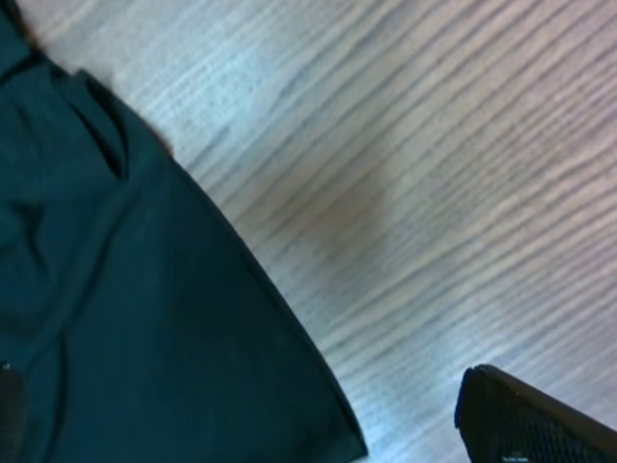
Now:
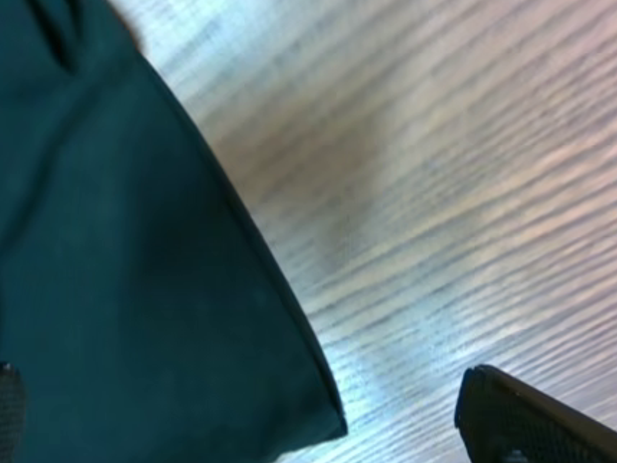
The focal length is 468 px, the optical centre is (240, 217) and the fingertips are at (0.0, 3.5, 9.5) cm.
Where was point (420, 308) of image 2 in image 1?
[416, 339]
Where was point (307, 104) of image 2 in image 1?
[302, 182]
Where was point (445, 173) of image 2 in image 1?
[419, 226]
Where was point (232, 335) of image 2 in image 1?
[261, 375]
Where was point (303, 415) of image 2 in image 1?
[328, 439]
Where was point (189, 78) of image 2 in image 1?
[209, 172]
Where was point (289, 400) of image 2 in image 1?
[315, 427]
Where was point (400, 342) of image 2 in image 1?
[404, 371]
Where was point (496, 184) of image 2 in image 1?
[463, 231]
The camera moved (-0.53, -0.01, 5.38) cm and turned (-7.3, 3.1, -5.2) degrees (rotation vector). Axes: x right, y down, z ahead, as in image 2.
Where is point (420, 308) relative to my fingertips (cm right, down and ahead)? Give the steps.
Same point in image 1: (416, 339)
Lens distortion: small
Without the rotation = (416, 339) rotated by (7.3, -3.1, 5.2) degrees = (375, 289)
Disparity in x = 375 - 420 = -45 px
Pixels from centre = 375 - 240 = 135 px
Depth = (focal length * move right - pixels from centre * move ahead) / disparity = (468 * (-0.53) - 135 * 5.38) / (-45) = (-248.04 - 726.3) / (-45) = -974.34 / (-45) = 21.7 cm
Right of the camera = (x - centre x) * depth / focal length = (420 - 240) * 21.7 / 468 = 8.3 cm
Down from the camera = (y - centre y) * depth / focal length = (308 - 217) * 21.7 / 468 = 4.2 cm
Offset = (right, down, depth) - fingertips = (8.3, 4.2, 21.7) - (0.0, 3.5, 9.5) = (8.3, 0.7, 12.2) cm
Between the fingers? no
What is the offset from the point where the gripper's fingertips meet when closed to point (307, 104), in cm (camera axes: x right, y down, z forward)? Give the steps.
Same point in image 1: (302, 182)
Lens distortion: small
Without the rotation = (302, 182) rotated by (7.3, -3.1, 5.2) degrees = (283, 126)
Disparity in x = 283 - 307 = -24 px
Pixels from centre = 283 - 240 = 43 px
Depth = (focal length * move right - pixels from centre * move ahead) / disparity = (468 * (-0.53) - 43 * 5.38) / (-24) = (-248.04 - 231.34) / (-24) = -479.38 / (-24) = 20.0 cm
Right of the camera = (x - centre x) * depth / focal length = (307 - 240) * 20.0 / 468 = 2.9 cm
Down from the camera = (y - centre y) * depth / focal length = (104 - 217) * 20.0 / 468 = -4.8 cm
Offset = (right, down, depth) - fingertips = (2.9, -4.8, 20.0) - (0.0, 3.5, 9.5) = (2.9, -8.3, 10.5) cm
Between the fingers? no
